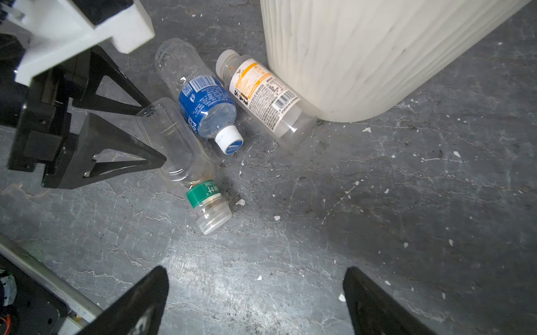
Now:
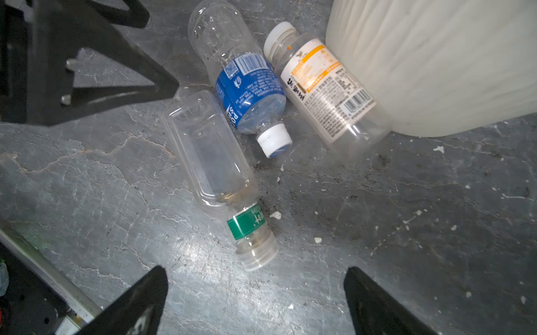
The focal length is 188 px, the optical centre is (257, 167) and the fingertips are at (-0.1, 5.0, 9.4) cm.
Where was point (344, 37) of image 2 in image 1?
[271, 54]
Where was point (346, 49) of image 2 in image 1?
[274, 62]
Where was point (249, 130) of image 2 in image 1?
[209, 135]
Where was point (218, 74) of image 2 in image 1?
[179, 95]
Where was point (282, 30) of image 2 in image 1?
[226, 56]
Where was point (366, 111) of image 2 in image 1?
[291, 106]
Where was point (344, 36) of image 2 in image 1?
[271, 53]
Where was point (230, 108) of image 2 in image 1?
[190, 118]
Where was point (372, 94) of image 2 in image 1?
[299, 93]
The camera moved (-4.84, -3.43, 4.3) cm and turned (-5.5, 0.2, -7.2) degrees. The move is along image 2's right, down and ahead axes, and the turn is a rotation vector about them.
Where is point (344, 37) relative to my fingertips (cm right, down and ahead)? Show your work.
Same point in image 1: (271, 54)
Lens distortion: small
Corrected for the turn = (271, 54) rotated by (5.5, -0.2, 7.2) degrees = (287, 31)
Parallax in x = 287 - 344 = -57 px
Pixels from centre = 287 - 257 = 30 px
Depth = (focal length · move right - pixels from centre · move ahead) / parallax = (188 · (-4.84) - 30 · 4.3) / (-57) = (-909.92 - 129) / (-57) = -1038.92 / (-57) = 18.2 cm
Right of the camera ≈ 8.5 cm
Down from the camera ≈ -11.9 cm
Offset = (right, down, depth) - fingertips = (8.5, -11.9, 18.2) - (-0.1, 5.0, 9.4) = (8.6, -16.9, 8.8) cm
If I closed now, would that point be between the fingertips? no
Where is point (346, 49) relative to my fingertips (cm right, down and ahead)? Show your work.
Same point in image 1: (274, 62)
Lens distortion: small
Corrected for the turn = (274, 62) rotated by (5.5, -0.2, 7.2) degrees = (289, 40)
Parallax in x = 289 - 346 = -57 px
Pixels from centre = 289 - 257 = 32 px
Depth = (focal length · move right - pixels from centre · move ahead) / parallax = (188 · (-4.84) - 32 · 4.3) / (-57) = (-909.92 - 137.6) / (-57) = -1047.52 / (-57) = 18.4 cm
Right of the camera ≈ 8.8 cm
Down from the camera ≈ -10.9 cm
Offset = (right, down, depth) - fingertips = (8.8, -10.9, 18.4) - (-0.1, 5.0, 9.4) = (8.9, -15.9, 9.0) cm
If I closed now, would that point be between the fingertips? no
